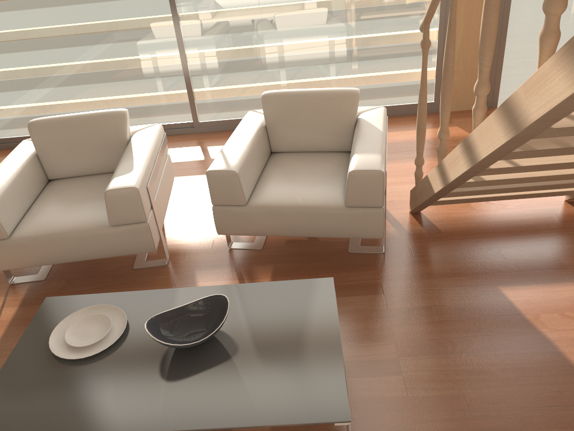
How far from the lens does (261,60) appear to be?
4192mm

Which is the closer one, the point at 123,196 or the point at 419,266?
the point at 123,196

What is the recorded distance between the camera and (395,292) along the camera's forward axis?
8.02ft

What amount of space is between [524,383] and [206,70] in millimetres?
3387

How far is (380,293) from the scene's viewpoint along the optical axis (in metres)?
2.44

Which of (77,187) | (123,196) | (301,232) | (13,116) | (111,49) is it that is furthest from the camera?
(13,116)

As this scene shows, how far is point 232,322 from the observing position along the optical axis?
1.93 m

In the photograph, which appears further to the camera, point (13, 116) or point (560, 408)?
point (13, 116)

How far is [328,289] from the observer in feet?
6.71

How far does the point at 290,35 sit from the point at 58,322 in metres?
2.97

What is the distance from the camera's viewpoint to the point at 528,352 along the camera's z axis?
205 centimetres

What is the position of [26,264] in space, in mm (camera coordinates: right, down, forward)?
(-1342, 250, 2563)

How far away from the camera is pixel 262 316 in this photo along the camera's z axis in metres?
1.95

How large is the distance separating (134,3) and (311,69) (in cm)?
153

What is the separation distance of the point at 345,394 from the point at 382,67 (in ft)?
10.7

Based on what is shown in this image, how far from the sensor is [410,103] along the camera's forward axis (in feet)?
14.4

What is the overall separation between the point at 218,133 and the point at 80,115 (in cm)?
167

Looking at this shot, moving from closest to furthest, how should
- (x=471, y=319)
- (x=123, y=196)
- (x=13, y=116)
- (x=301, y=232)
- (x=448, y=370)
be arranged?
(x=448, y=370) → (x=471, y=319) → (x=123, y=196) → (x=301, y=232) → (x=13, y=116)

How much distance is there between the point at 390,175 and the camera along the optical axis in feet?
11.4

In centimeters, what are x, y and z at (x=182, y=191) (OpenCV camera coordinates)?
(-75, -18, 357)

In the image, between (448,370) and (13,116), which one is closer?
(448,370)

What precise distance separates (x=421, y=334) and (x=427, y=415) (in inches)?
16.4

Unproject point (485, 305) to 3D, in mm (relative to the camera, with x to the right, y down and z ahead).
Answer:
(923, 418, 2309)
